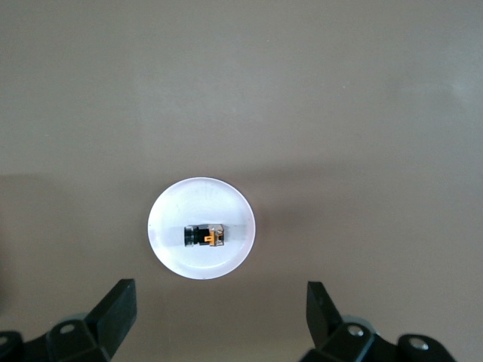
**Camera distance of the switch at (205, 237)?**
19 inches

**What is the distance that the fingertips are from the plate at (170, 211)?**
15 inches

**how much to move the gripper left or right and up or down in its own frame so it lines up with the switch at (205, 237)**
2 inches left / 3 inches down

